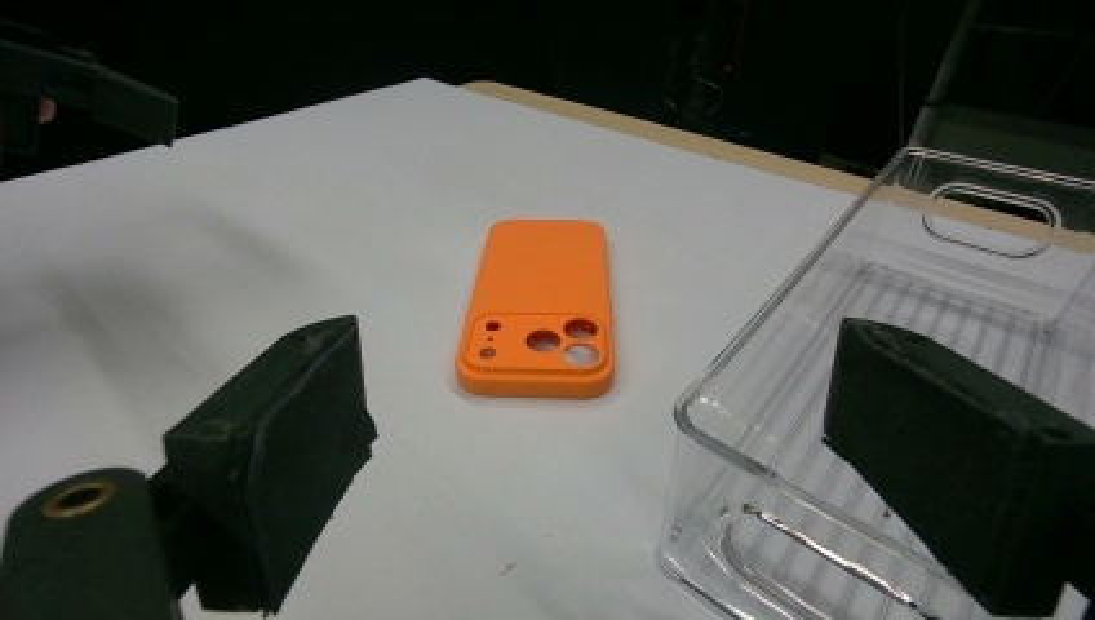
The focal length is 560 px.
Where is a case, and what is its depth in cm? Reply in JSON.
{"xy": [538, 311], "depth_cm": 28.9}
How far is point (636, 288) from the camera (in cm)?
32.8
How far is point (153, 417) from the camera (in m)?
0.250
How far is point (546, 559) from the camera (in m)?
0.196
